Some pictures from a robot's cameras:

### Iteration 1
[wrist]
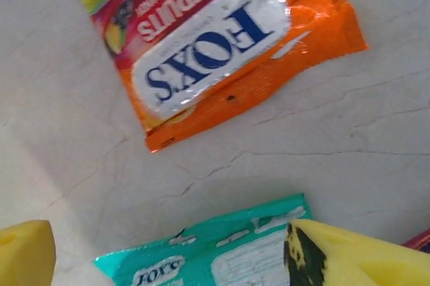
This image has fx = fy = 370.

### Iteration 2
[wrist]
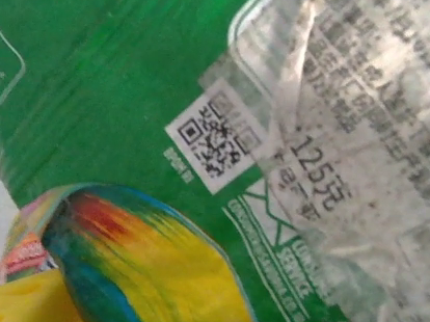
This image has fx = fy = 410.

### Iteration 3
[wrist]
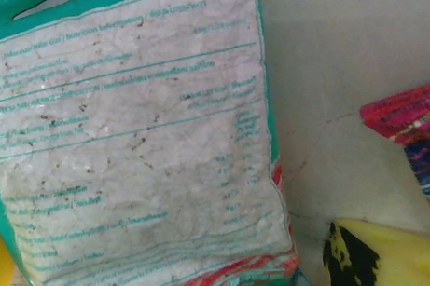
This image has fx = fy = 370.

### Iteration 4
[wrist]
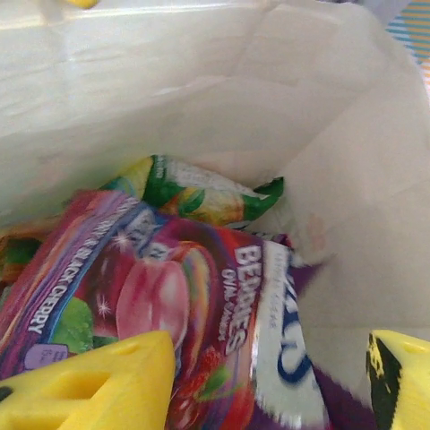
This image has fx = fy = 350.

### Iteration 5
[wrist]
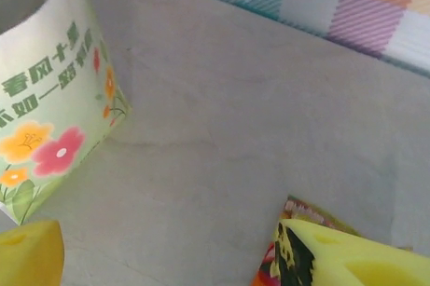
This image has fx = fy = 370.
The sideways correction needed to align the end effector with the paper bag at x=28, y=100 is 11 cm to the left.
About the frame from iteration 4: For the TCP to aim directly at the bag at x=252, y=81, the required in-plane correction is 1 cm to the left and 6 cm up.
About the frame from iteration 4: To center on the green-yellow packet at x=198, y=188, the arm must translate left.
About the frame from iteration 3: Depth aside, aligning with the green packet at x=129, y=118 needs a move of 1 cm to the left and 4 cm up.
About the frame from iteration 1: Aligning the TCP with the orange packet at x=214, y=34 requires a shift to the right.
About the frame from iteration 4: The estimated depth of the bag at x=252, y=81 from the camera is 17 cm.
